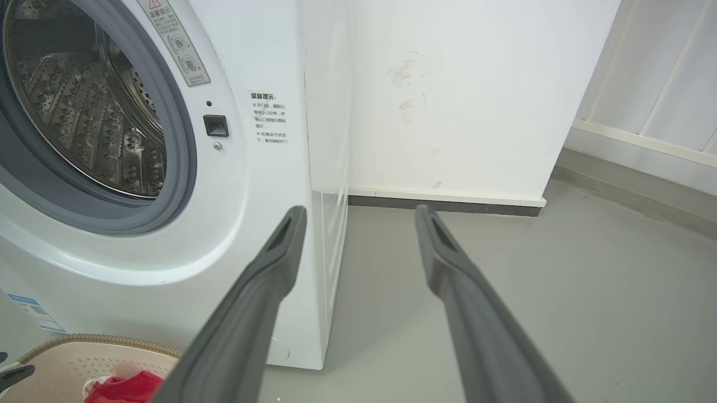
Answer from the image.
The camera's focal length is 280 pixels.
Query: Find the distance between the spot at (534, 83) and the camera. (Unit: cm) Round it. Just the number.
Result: 77
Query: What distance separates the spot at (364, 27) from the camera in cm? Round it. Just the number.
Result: 75
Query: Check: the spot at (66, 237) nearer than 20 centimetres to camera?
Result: no
